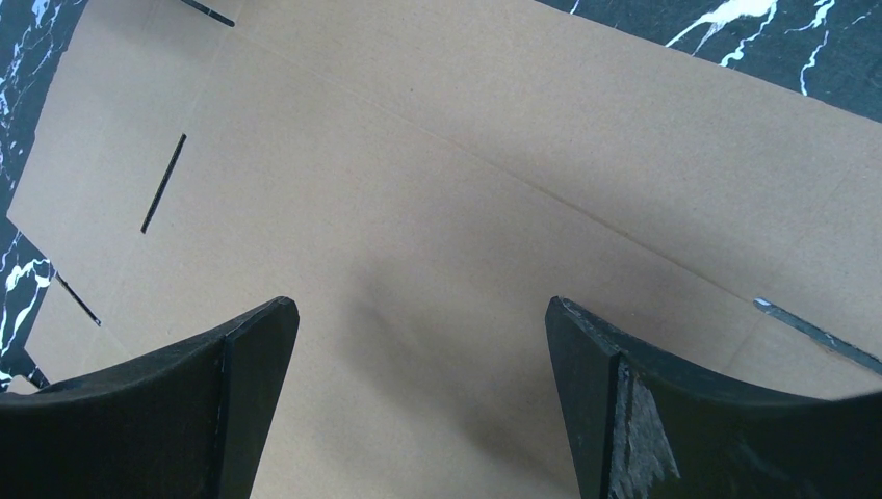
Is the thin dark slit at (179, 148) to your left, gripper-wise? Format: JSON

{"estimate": true}

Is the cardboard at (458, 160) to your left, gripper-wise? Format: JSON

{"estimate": false}

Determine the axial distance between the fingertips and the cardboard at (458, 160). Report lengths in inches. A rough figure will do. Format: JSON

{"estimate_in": 2}

